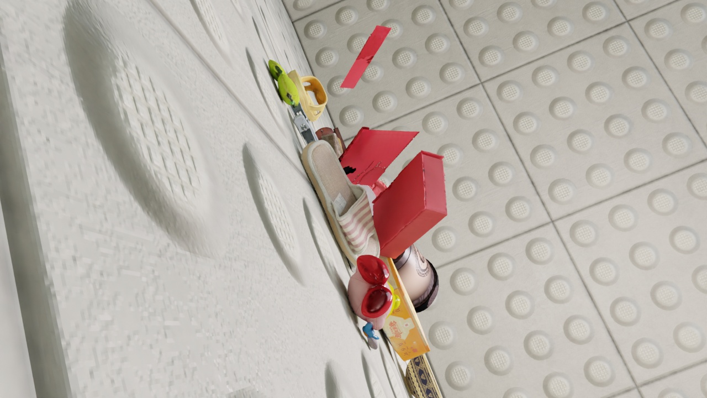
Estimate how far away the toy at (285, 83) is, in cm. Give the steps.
Edges: (274, 60), (294, 107)
Physical size across the view ≈ 10.1 cm
Size in pixels = √((294 − 274)² + (107 − 60)²) = 51 px
Focal length ≈ 510 px
Depth = focal length × physical size ÷ size in pixels = 510 × 10.1 ÷ 51 = 101.0 cm
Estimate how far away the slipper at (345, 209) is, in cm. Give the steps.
Edges: (321, 140), (373, 255)
Physical size across the view ≈ 23.6 cm
Size in pixels = √((373 − 321)² + (255 − 140)²) = 126 px
Depth = focal length × physical size ÷ size in pixels = 510 × 23.6 ÷ 126 = 95.5 cm
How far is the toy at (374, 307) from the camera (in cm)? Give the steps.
Edges: (357, 259), (377, 346)
Physical size across the view ≈ 14.1 cm
Size in pixels = √((377 − 357)² + (346 − 259)²) = 89 px
Depth = focal length × physical size ÷ size in pixels = 510 × 14.1 ÷ 89 = 80.8 cm
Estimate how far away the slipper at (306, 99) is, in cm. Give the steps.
Edges: (293, 70), (316, 120)
Physical size across the view ≈ 15.4 cm
Size in pixels = √((316 − 293)² + (120 − 70)²) = 55 px
Depth = focal length × physical size ÷ size in pixels = 510 × 15.4 ÷ 55 = 142.8 cm
